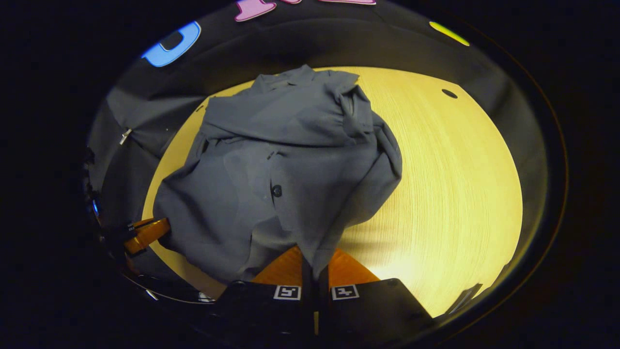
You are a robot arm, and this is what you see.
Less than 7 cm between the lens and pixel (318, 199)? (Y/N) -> N
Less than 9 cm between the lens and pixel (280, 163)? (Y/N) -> N
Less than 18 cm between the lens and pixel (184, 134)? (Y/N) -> N
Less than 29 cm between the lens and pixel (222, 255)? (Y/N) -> Y
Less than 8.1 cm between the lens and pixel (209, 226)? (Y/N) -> N
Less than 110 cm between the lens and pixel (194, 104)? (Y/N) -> Y
